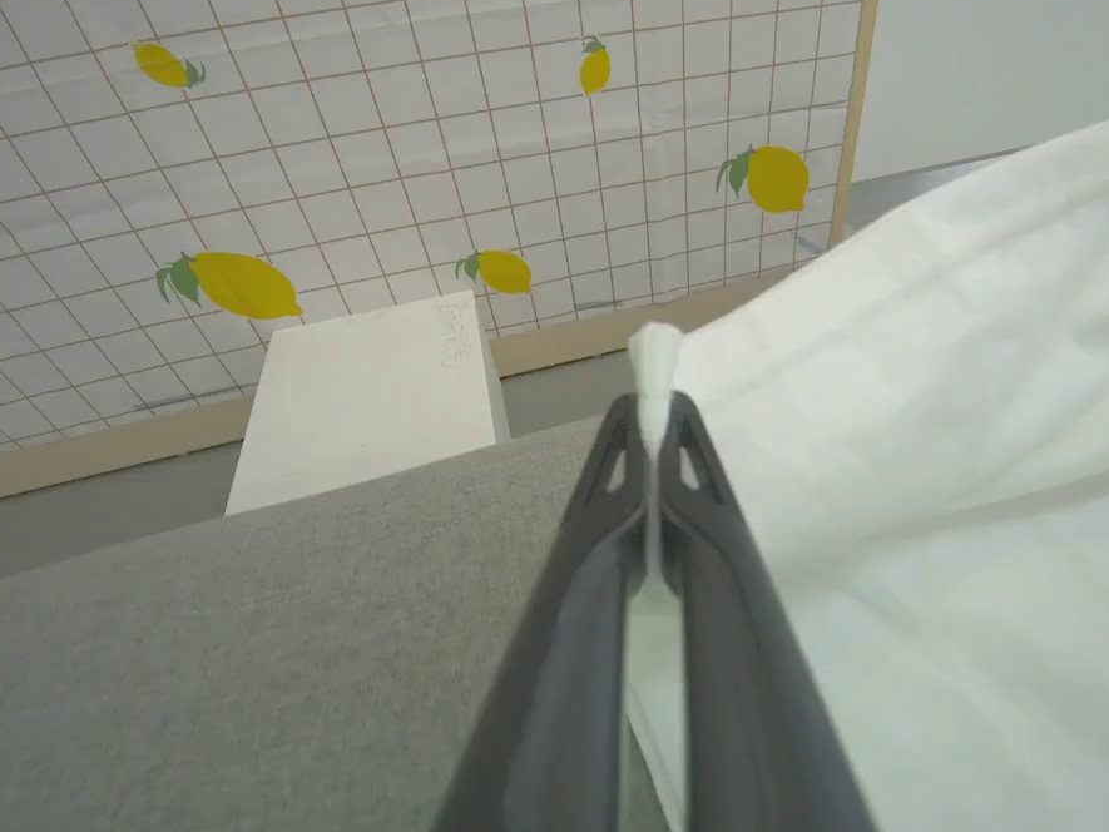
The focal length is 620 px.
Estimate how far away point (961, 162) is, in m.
1.018
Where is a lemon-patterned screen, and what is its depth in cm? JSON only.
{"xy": [332, 130], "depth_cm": 57.3}
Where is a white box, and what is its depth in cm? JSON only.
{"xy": [370, 397], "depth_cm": 59.6}
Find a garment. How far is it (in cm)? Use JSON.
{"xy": [1084, 441], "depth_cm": 17.5}
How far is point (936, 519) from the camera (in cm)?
16.9
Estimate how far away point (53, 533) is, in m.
0.688
